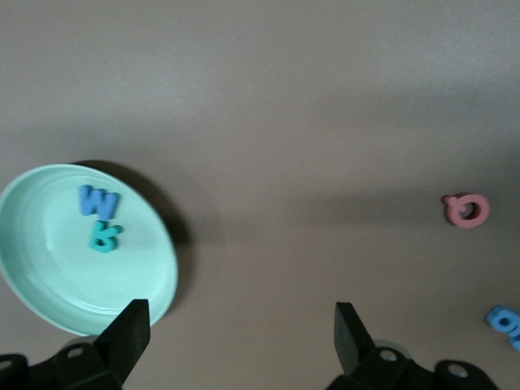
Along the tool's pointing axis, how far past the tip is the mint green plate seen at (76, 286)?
189 mm.

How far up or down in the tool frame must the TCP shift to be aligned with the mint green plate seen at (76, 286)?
55 mm down.

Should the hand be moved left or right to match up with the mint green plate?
Left.

